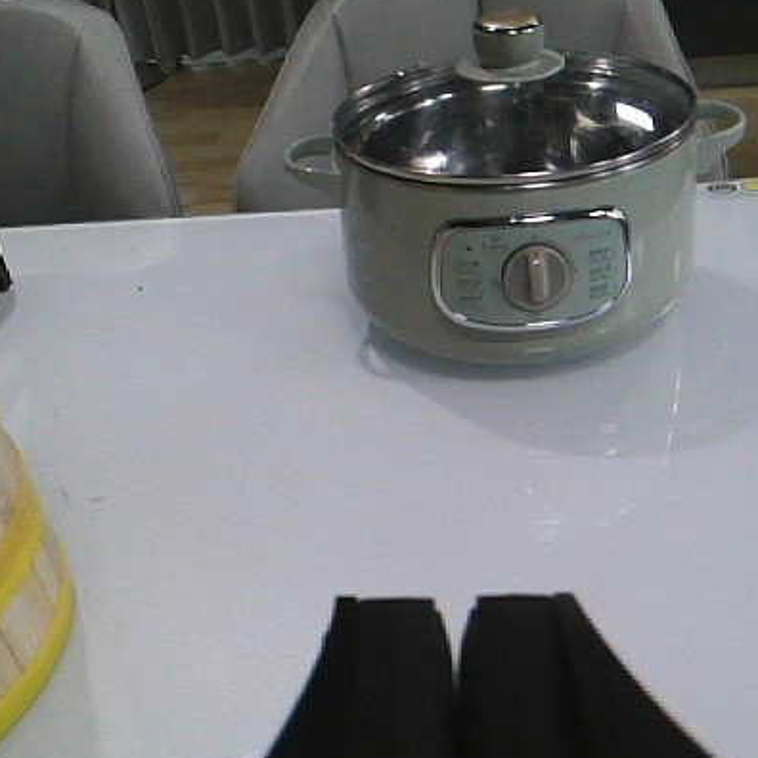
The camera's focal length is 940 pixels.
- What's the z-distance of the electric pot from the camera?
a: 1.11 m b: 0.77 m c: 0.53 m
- c
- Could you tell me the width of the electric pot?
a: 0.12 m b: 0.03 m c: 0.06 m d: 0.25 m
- d
